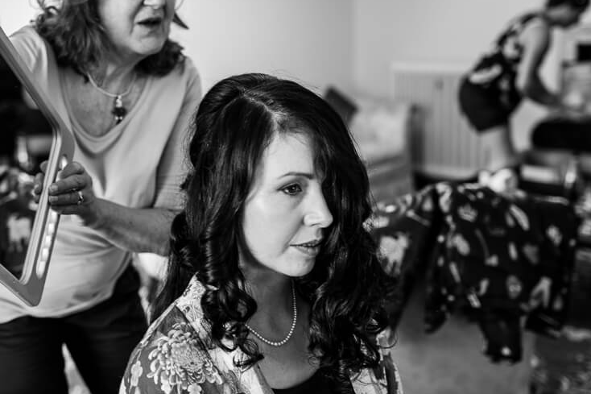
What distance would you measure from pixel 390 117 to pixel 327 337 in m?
4.19

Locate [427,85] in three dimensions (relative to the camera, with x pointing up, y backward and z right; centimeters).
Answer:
(84, -565, 99)

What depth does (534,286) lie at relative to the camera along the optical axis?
202 centimetres

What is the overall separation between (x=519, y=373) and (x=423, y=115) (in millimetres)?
3685

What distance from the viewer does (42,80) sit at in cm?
120

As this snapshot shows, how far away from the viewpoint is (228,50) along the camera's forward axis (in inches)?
208

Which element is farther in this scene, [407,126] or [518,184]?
[407,126]

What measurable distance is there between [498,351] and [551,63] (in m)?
3.55

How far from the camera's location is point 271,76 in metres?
1.13

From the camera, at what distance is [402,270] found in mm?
1913

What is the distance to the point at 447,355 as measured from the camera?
7.06 ft

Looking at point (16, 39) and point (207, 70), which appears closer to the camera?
point (16, 39)

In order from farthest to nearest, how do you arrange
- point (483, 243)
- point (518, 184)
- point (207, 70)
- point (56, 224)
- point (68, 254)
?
point (207, 70) → point (518, 184) → point (483, 243) → point (68, 254) → point (56, 224)

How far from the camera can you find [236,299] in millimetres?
1079

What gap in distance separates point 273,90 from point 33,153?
3.15 m

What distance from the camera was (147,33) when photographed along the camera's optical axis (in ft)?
4.03

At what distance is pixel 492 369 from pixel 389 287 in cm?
102

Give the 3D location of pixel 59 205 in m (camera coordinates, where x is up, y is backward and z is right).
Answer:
(-0.01, -1.03, -0.33)

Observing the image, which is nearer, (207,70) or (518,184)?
(518,184)

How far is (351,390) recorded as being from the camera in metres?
1.17

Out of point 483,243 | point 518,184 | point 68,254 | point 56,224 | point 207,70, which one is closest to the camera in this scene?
point 56,224

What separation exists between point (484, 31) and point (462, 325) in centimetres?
369

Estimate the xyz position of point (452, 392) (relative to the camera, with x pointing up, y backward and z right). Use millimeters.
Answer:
(-558, -2193, 448)
